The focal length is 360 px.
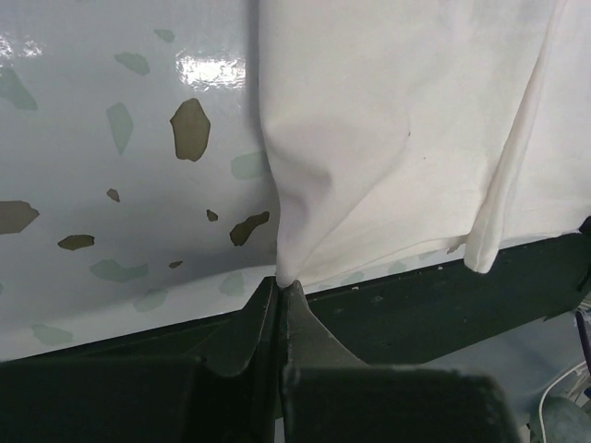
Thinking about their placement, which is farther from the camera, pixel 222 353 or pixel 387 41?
pixel 387 41

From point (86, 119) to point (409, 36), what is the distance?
10.7cm

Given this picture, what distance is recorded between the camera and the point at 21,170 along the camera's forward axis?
10.0 centimetres

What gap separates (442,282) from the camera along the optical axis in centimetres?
24.3

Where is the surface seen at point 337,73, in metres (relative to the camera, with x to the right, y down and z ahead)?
(0.012, -0.050, 0.120)

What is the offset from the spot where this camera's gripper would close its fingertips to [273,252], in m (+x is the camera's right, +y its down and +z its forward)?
(-0.004, -0.012, 0.013)

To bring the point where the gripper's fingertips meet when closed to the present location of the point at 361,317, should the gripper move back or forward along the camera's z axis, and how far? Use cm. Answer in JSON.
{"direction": "forward", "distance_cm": 7.2}

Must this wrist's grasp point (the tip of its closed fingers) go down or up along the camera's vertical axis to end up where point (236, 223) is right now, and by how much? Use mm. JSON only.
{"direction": "up", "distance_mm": 25}

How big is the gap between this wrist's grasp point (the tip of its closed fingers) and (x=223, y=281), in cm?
2.7

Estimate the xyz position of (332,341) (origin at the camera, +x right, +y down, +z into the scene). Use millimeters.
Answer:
(7, 27, 83)

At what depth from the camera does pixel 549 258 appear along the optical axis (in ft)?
0.992

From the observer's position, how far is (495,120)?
16.2cm

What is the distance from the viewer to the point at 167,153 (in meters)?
0.115

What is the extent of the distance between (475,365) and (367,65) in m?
0.363

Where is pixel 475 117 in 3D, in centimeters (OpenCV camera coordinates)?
(7.6, -4.7, 15.7)

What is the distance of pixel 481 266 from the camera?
197 millimetres

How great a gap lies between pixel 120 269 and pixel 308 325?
0.080 m

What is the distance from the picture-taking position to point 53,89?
0.303 feet

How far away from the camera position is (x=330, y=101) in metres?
0.123

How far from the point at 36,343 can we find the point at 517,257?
0.988 ft

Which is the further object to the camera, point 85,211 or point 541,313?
point 541,313

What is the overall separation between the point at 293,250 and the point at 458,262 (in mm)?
152

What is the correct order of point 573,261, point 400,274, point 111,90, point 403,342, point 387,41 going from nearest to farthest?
point 111,90, point 387,41, point 400,274, point 403,342, point 573,261

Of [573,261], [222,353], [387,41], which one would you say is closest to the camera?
[222,353]

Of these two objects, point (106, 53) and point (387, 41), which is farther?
point (387, 41)

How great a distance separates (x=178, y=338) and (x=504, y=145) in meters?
0.179

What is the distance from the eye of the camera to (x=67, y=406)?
3.0 cm
